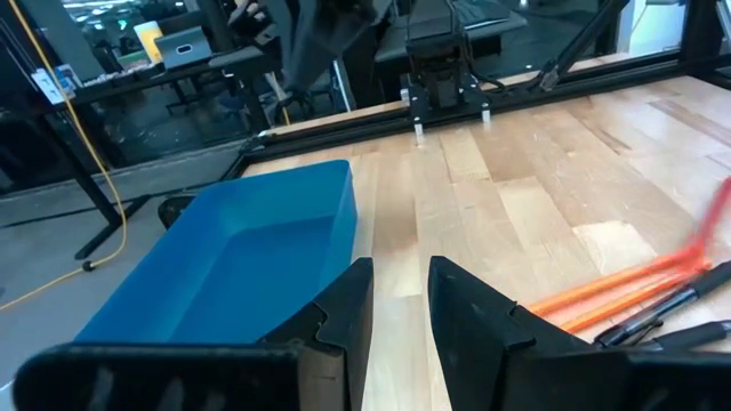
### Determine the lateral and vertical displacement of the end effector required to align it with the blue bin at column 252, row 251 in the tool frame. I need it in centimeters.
Left: 14.4 centimeters, down: 13.5 centimeters

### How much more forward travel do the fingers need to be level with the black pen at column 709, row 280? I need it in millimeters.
122 millimeters

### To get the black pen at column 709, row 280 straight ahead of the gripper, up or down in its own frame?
Down

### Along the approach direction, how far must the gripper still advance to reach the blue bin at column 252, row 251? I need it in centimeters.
28.4 centimeters

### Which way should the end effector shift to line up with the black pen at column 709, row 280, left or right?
Right

